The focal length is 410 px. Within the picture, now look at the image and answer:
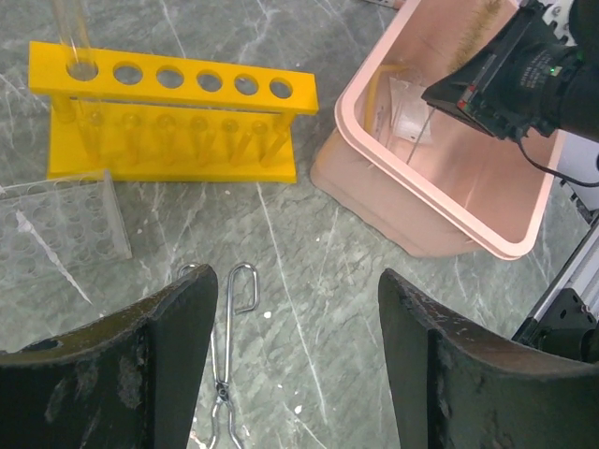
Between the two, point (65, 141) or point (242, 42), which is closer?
point (65, 141)

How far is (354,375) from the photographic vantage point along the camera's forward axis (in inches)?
16.33

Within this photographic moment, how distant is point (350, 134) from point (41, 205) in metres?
0.275

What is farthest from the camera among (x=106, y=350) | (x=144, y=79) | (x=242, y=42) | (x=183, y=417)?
(x=242, y=42)

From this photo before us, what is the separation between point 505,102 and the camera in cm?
32.6

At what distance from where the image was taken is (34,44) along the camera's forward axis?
304 millimetres

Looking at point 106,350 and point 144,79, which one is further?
point 144,79

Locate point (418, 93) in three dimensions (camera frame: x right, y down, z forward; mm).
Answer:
(162, -178, 541)

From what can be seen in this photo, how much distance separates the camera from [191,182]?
41.1 centimetres

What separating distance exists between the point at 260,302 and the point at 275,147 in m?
0.153

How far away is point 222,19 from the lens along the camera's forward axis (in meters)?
0.475

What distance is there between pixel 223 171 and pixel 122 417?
0.350 metres

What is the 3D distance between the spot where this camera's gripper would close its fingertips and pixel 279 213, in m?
0.288

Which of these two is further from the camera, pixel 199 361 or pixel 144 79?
pixel 144 79

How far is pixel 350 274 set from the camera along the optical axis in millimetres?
444

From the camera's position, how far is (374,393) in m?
0.417

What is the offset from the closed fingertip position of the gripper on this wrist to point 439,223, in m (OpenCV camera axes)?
(0.127, -0.020, 0.209)

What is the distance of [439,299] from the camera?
0.474 metres

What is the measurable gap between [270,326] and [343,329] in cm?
8.0

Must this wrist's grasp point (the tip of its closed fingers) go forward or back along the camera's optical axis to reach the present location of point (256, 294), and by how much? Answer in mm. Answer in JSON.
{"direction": "forward", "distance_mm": 253}

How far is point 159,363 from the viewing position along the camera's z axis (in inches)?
3.69

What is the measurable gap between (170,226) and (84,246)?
7.5 centimetres

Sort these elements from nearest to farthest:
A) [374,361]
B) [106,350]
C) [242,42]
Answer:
1. [106,350]
2. [374,361]
3. [242,42]

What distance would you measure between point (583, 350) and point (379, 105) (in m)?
0.372

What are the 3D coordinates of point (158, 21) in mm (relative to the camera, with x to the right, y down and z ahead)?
(-154, -222, 447)

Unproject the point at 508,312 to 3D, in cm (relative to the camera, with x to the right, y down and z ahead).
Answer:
(26.7, 11.3, 50.4)

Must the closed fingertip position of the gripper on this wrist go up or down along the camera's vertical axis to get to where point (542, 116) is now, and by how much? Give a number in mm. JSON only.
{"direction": "up", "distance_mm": 101}
